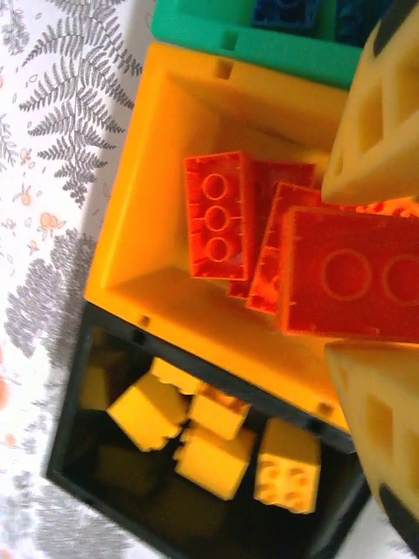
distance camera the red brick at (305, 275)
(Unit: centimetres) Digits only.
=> 8.5
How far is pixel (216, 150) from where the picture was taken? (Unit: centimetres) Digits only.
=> 20.9
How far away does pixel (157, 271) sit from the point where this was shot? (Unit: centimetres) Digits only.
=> 20.9
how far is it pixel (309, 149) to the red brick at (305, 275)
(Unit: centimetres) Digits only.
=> 13.2
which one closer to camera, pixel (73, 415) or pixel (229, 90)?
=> pixel (229, 90)
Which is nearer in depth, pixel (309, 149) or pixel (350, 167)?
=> pixel (350, 167)
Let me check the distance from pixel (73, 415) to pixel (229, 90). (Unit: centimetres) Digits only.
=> 18.2
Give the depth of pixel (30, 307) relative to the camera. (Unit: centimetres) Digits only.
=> 28.8
